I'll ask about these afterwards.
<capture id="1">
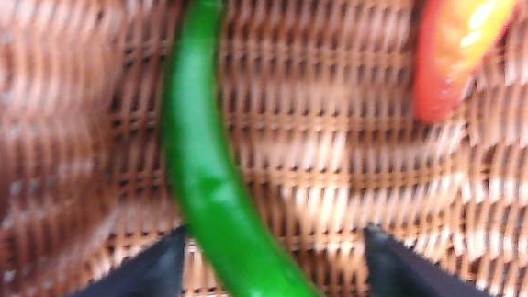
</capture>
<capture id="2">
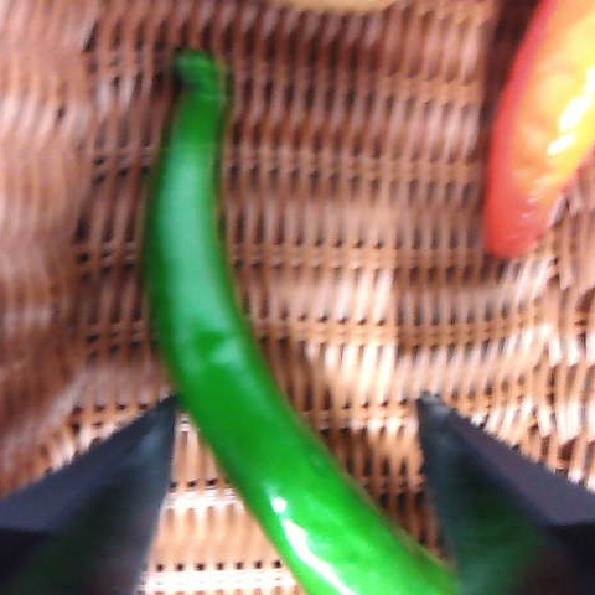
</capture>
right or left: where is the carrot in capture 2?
right
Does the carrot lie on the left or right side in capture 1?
right
